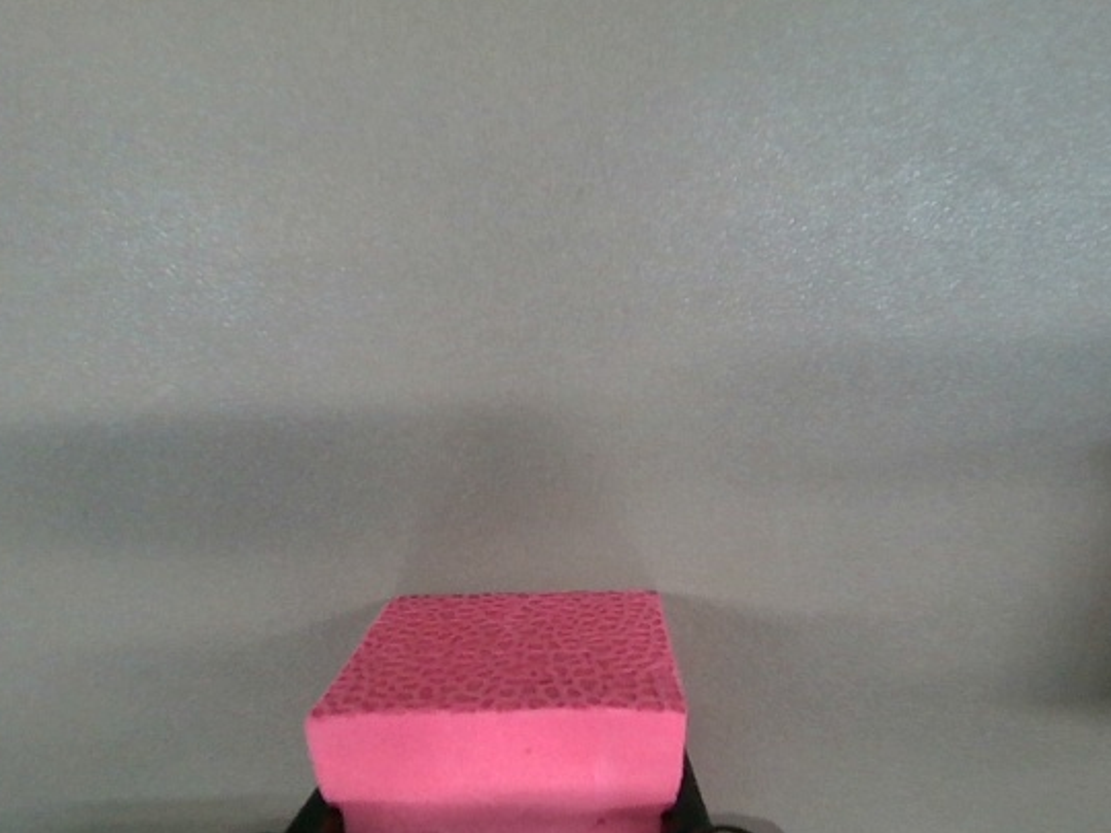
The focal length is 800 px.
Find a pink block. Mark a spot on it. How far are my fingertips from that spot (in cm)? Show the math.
Where the fingertips would meet: pixel (514, 772), depth ≈ 16.4 cm
Pink block: pixel (494, 741), depth ≈ 11.8 cm
Ahead = object depth - fingertip depth = 11.8 - 16.4 = -4.6 cm
Right of the fingertips ≈ 0.0 cm
Down from the fingertips ≈ -2.1 cm
Straight-line distance = sqrt(ahead^2 + right^2 + down^2) = sqrt((-4.6)^2 + 0.0^2 + (-2.1)^2) = 5.1 cm
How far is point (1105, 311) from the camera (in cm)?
16.3
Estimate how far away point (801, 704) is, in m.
0.18
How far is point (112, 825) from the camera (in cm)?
19.2
